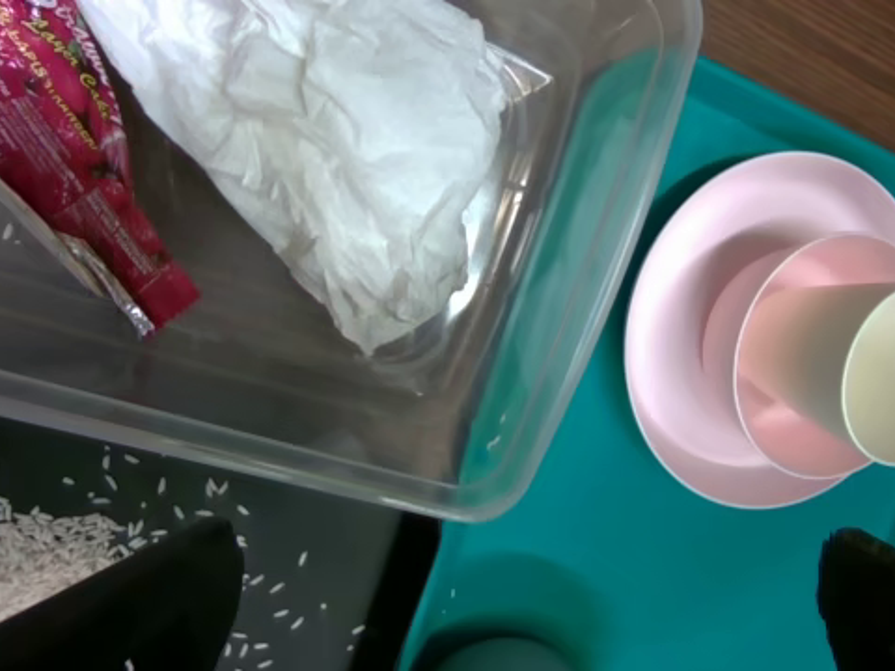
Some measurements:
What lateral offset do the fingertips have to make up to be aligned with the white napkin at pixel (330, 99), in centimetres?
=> left by 7.4cm
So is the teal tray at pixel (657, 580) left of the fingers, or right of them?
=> right
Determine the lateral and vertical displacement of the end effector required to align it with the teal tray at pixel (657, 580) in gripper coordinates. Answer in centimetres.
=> right by 7.0cm / down by 20.1cm
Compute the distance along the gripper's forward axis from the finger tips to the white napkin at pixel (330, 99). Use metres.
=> about 0.166m
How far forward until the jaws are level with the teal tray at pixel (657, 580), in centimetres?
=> about 17.5cm
